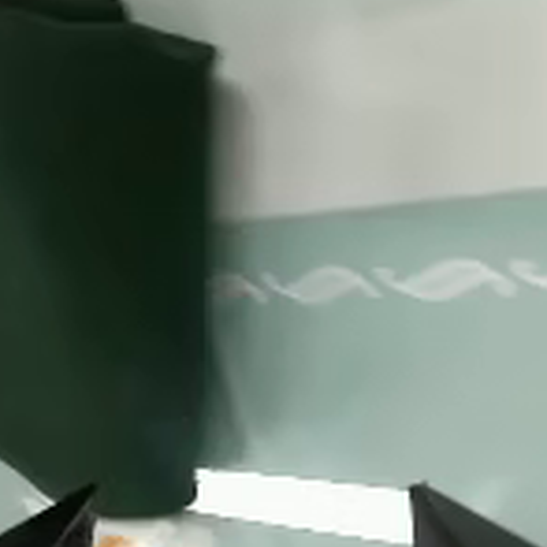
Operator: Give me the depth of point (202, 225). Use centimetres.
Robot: 23.6
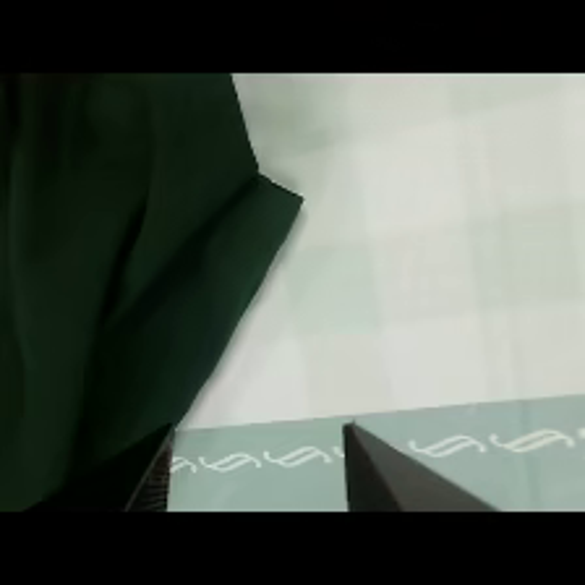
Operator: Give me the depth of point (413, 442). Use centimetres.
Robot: 28.6
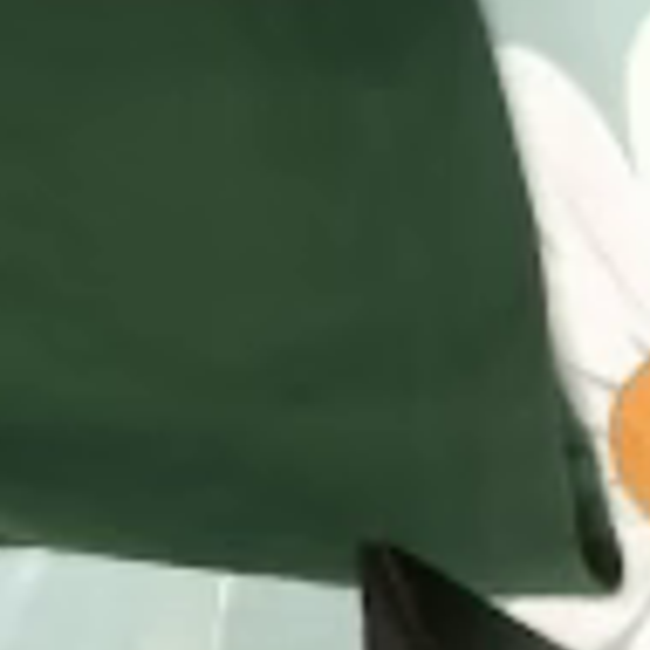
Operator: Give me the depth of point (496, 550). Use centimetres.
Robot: 25.6
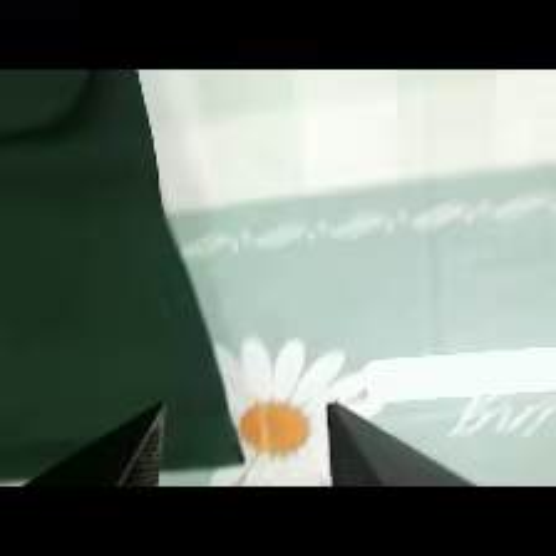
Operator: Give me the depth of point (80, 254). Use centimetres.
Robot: 28.8
